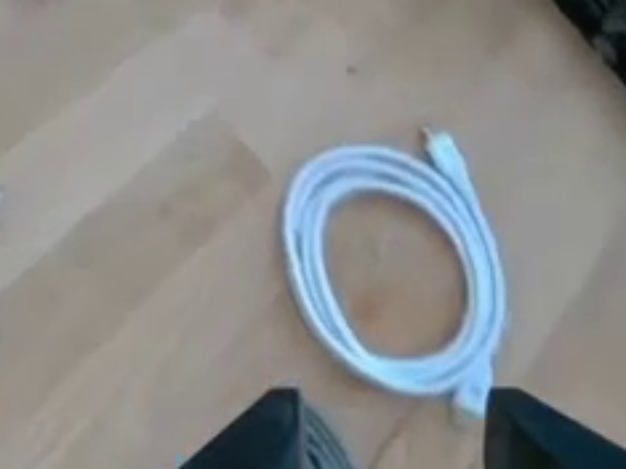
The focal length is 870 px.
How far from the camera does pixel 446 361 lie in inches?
18.44

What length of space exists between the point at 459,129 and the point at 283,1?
5.32 inches

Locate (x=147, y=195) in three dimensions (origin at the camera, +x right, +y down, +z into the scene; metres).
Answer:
(-0.083, -0.019, 0.433)

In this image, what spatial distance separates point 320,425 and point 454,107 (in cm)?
23.4

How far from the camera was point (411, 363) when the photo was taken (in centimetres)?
46.0

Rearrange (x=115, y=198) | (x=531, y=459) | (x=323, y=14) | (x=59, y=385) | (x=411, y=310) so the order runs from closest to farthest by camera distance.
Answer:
(x=531, y=459) → (x=59, y=385) → (x=115, y=198) → (x=411, y=310) → (x=323, y=14)

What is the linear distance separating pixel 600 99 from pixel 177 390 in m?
0.39

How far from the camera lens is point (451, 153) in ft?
1.73

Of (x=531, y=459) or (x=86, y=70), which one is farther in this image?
(x=86, y=70)

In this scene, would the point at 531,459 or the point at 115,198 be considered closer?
the point at 531,459

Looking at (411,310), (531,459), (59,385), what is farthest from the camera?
(411,310)

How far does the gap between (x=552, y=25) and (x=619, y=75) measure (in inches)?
2.55

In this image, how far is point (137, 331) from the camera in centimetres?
40.7

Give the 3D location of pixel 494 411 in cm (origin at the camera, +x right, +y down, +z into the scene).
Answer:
(2.2, 2.1, 10.3)

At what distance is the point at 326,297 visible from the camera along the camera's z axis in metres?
0.44

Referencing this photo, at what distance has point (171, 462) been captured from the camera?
39.4 cm

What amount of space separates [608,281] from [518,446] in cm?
50.7

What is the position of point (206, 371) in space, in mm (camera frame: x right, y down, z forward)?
(-52, 67, 417)

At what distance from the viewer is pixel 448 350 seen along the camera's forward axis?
18.70 inches

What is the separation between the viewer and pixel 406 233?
0.50 m

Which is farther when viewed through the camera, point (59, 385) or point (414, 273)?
point (414, 273)

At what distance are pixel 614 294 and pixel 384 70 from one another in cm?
21.0

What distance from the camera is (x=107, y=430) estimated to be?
1.265 feet
